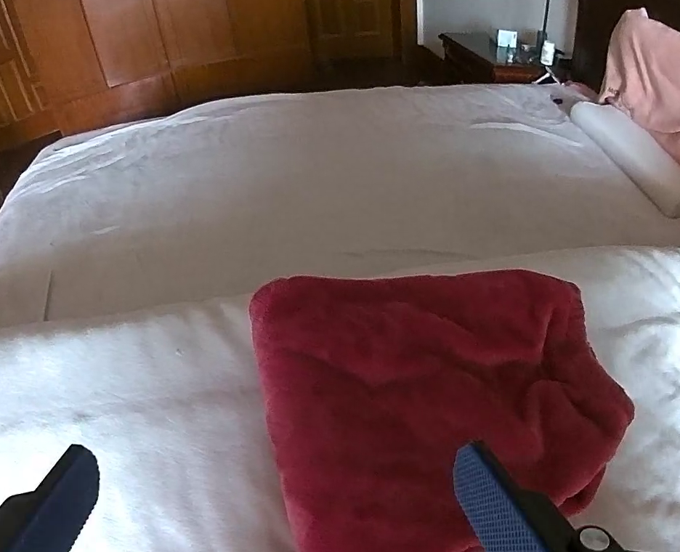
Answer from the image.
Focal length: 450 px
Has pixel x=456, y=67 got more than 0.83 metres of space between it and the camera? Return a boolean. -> true
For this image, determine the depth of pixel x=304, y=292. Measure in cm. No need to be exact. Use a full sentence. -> Pixel x=304, y=292 has a depth from the camera of 37 centimetres.
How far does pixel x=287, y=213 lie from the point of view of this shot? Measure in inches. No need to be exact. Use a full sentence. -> Relative to the camera, pixel x=287, y=213 sits at a depth of 34 inches.
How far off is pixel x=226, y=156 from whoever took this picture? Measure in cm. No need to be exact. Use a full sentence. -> The camera sees pixel x=226, y=156 at a depth of 104 centimetres.
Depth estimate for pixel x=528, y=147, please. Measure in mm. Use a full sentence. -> The estimated depth of pixel x=528, y=147 from the camera is 1079 millimetres.
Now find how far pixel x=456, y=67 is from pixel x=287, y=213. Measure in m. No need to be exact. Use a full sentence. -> The vector from pixel x=287, y=213 to pixel x=456, y=67 has a length of 1.37 metres.
